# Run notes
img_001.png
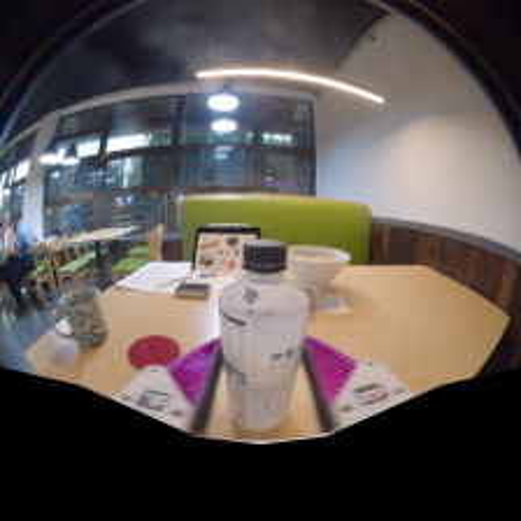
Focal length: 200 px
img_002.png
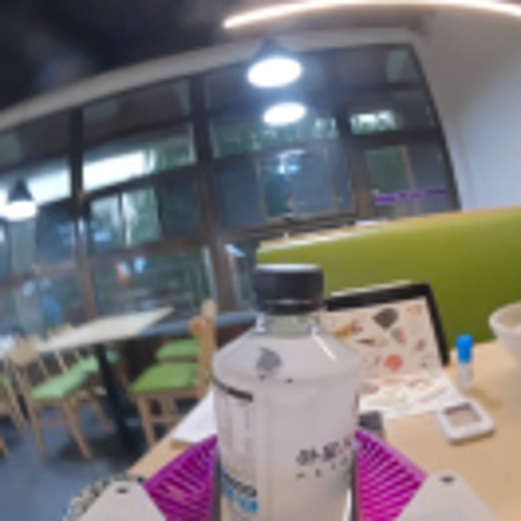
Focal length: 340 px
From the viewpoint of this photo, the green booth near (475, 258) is 1.04m away.
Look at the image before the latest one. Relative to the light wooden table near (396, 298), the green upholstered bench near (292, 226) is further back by 0.78m.
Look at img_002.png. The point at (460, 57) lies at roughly 1.88m from the camera.
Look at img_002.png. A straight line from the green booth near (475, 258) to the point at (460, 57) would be 1.88m long.
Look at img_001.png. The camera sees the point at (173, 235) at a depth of 2.62m.
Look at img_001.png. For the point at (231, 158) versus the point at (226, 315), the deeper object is the point at (231, 158).
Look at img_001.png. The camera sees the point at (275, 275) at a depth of 0.12m.
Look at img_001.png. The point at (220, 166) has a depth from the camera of 2.71m.
